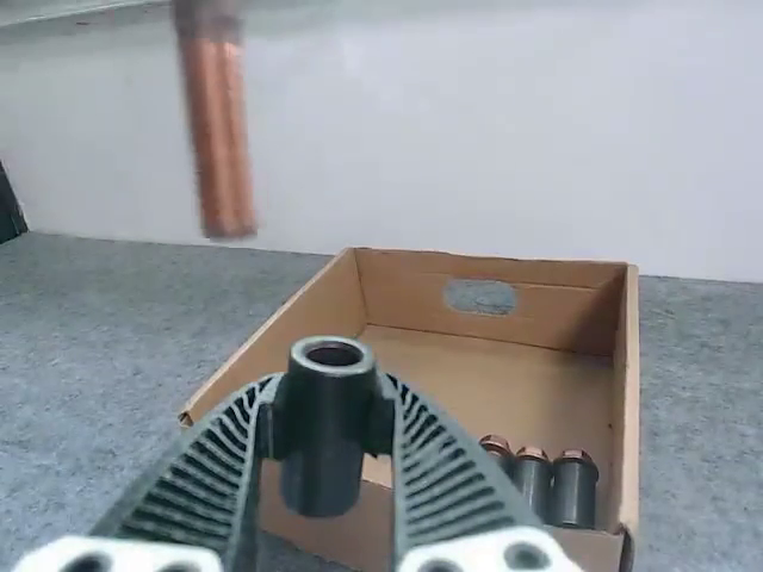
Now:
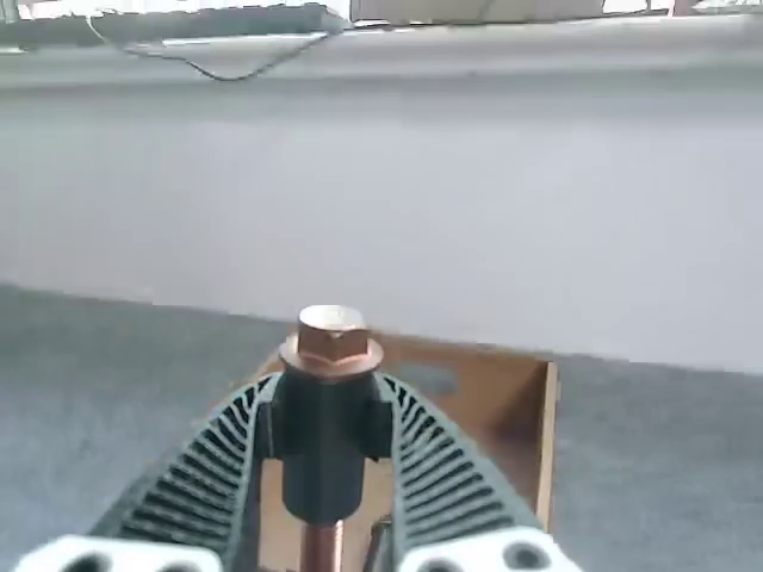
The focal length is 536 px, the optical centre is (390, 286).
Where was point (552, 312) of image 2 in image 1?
[623, 227]
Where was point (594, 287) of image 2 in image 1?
[672, 194]
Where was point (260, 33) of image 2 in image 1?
out of view
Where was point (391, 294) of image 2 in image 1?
[440, 219]
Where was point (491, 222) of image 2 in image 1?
[552, 126]
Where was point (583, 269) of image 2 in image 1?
[660, 173]
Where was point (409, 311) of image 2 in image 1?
[460, 237]
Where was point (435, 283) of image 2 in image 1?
[489, 202]
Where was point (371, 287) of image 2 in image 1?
[418, 213]
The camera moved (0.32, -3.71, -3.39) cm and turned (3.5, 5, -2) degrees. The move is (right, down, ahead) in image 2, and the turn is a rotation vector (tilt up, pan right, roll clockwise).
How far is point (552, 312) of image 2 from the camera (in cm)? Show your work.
Match in image 1: (623, 227)
Lens distortion: small
Without the rotation = (623, 227) rotated by (-3.5, -5, 2) degrees = (570, 268)
Shift in y = 268 − 312 = -44 px
Pixels from centre = 268 − 286 = -18 px
Depth = (focal length × move down − pixels from centre × move ahead) / shift = (536 × (-3.71) − (-18) × (-3.39)) / (-44) = (-1988.56 − 61.02) / (-44) = -2049.58 / (-44) = 46.6 cm
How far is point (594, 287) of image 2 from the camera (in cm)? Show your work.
Match in image 1: (672, 194)
Lens distortion: small
Without the rotation = (672, 194) rotated by (-3.5, -5, 2) degrees = (615, 239)
Shift in y = 239 − 287 = -48 px
Pixels from centre = 239 − 286 = -47 px
Depth = (focal length × move down − pixels from centre × move ahead) / shift = (536 × (-3.71) − (-47) × (-3.39)) / (-48) = (-1988.56 − 159.33) / (-48) = -2147.89 / (-48) = 44.7 cm
